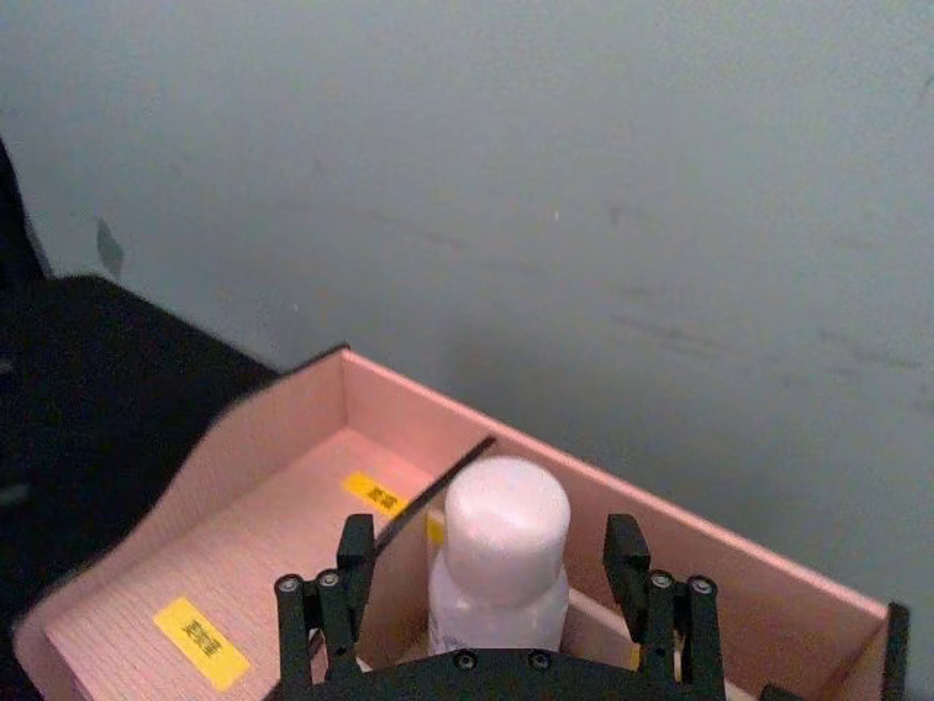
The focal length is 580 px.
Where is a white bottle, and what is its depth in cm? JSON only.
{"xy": [498, 584], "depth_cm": 15.6}
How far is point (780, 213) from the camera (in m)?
0.248
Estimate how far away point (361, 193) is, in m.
0.393
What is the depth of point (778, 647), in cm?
22.2
